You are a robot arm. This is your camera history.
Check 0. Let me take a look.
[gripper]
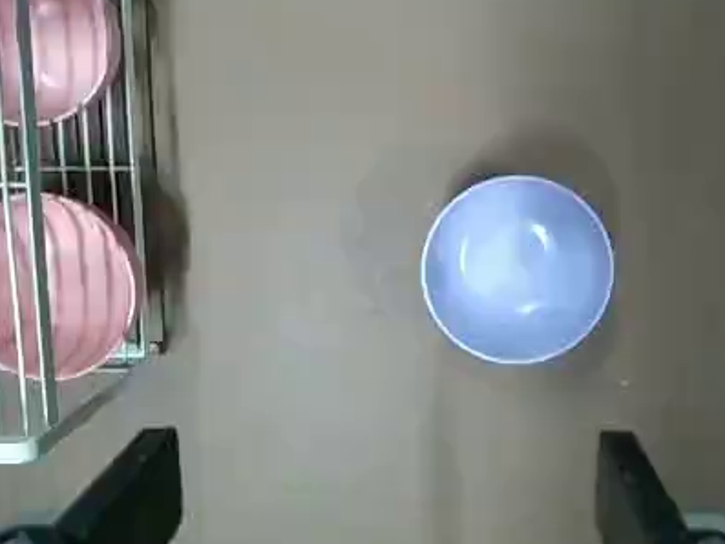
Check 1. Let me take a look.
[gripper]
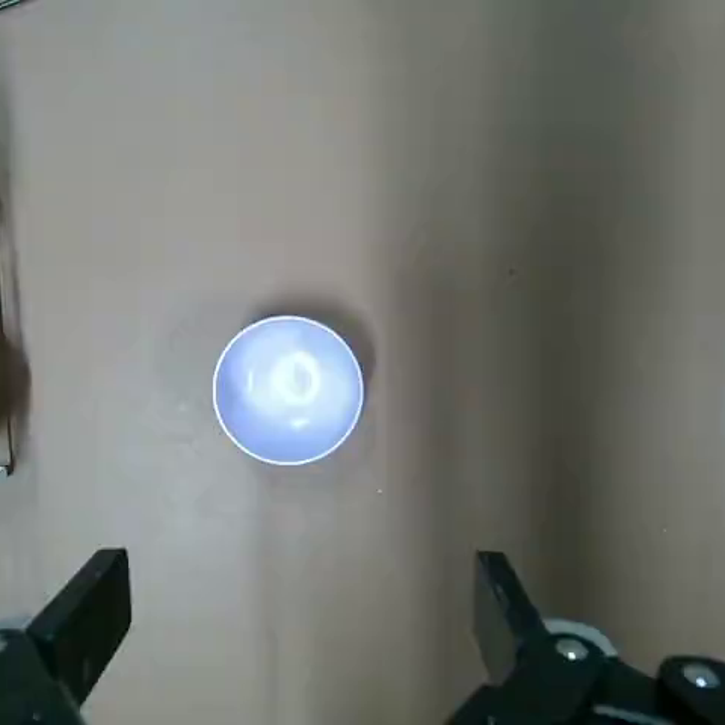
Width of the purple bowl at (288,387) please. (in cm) 13.8 centimetres
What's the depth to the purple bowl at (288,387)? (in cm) 56.7 centimetres
